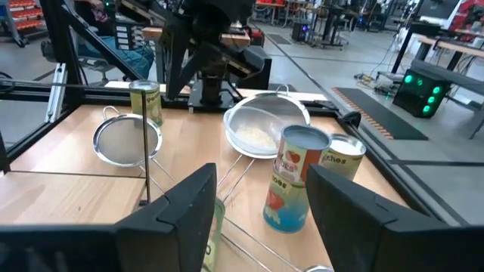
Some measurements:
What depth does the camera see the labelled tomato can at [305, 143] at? 311 millimeters
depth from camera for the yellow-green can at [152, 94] 548 millimeters
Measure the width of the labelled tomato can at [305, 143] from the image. 56 millimeters
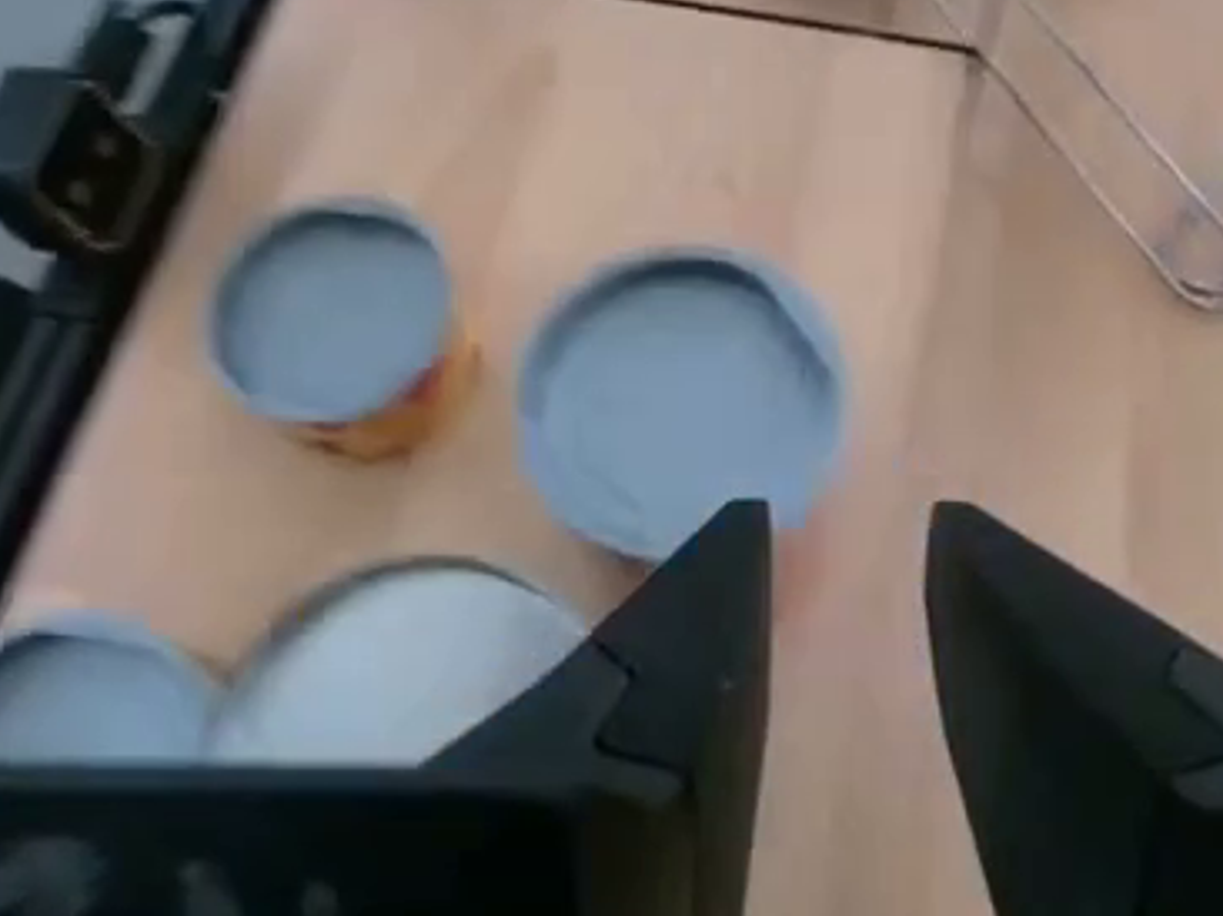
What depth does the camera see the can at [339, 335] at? 277 millimeters
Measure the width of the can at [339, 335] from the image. 60 millimeters
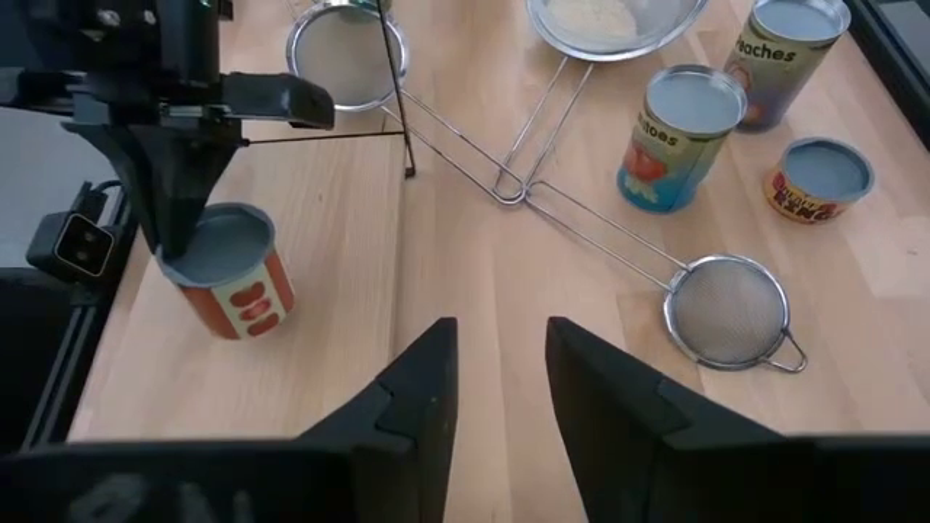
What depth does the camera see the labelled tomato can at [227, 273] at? 274 millimeters
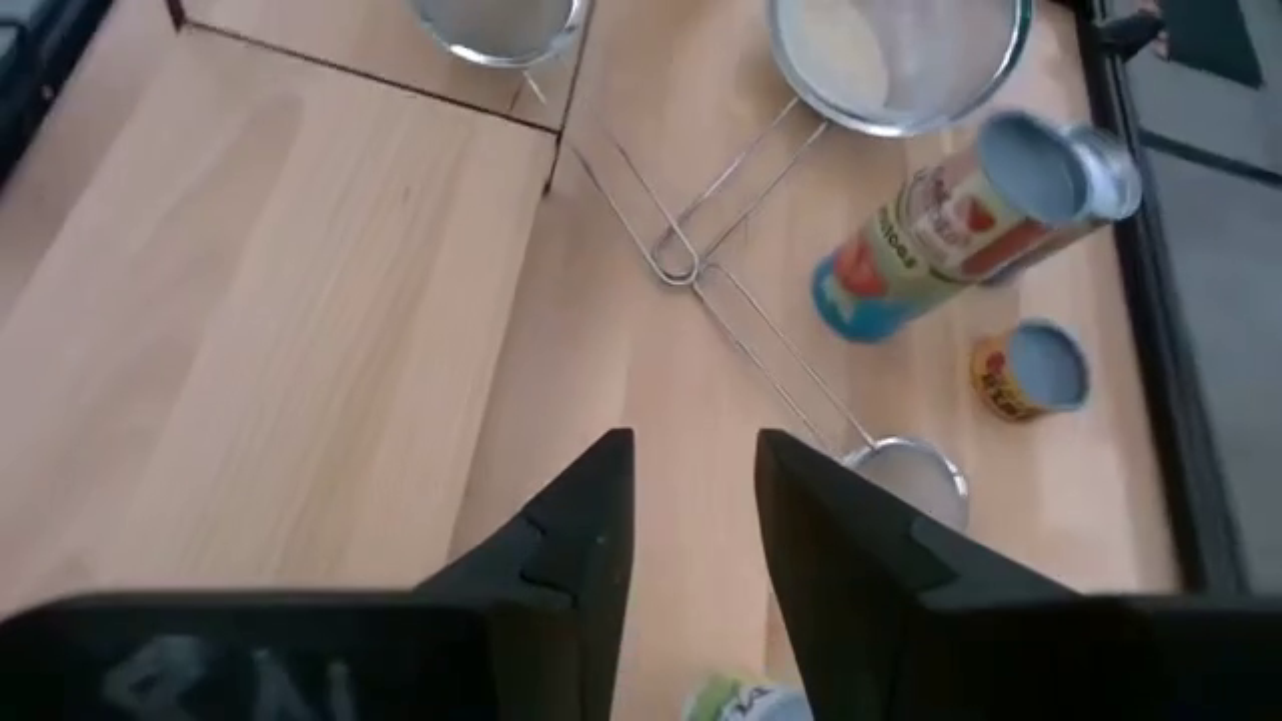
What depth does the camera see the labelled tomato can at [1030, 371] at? 419 millimeters
